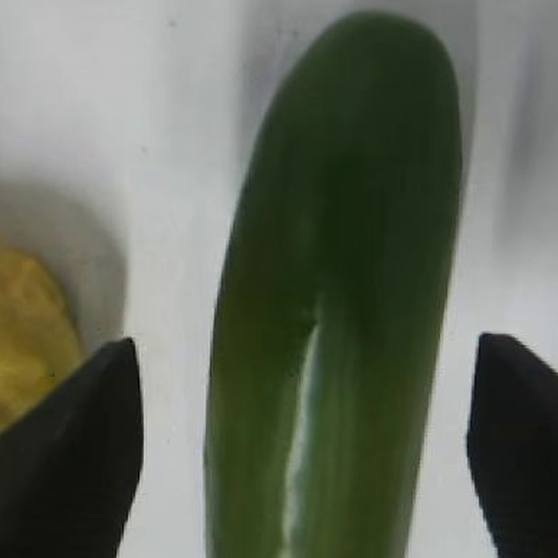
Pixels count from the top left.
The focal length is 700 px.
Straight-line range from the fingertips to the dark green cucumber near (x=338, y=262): 22 mm.
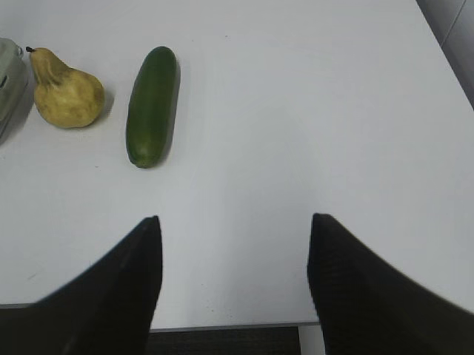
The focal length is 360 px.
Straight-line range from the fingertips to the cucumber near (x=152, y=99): 302 mm.
